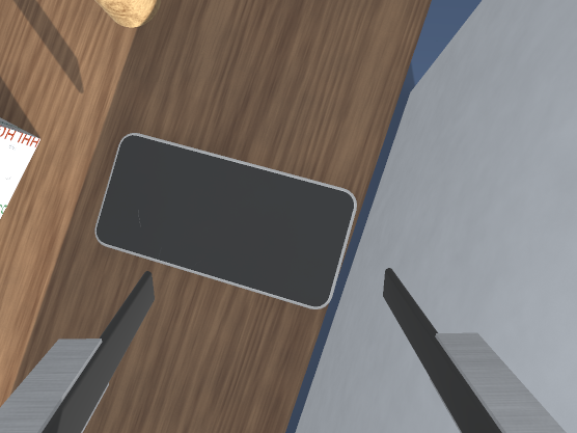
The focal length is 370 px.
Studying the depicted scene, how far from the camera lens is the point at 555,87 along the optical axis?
1.130 feet

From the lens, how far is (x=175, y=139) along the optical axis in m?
0.245

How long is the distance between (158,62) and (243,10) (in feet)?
0.220

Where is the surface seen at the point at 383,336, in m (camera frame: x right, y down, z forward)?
(0.151, 0.192, 0.604)

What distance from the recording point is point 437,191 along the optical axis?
580mm

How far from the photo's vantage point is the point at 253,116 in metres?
0.243

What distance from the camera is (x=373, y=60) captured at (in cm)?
24.0

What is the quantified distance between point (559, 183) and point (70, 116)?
1.193 ft

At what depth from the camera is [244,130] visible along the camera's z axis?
24.3cm

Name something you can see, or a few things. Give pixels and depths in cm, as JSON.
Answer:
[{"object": "phone", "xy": [226, 219], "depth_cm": 23.4}]

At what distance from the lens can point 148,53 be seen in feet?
0.812

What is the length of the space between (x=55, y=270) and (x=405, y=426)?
1.263ft

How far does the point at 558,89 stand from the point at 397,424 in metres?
0.383

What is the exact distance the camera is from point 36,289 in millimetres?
248

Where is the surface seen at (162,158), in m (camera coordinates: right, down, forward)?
(-0.082, -0.038, 0.237)
